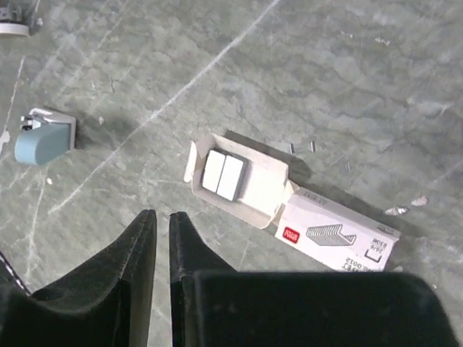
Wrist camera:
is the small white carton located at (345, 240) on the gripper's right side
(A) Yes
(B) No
(A) Yes
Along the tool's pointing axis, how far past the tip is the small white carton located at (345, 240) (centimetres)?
2.1 centimetres
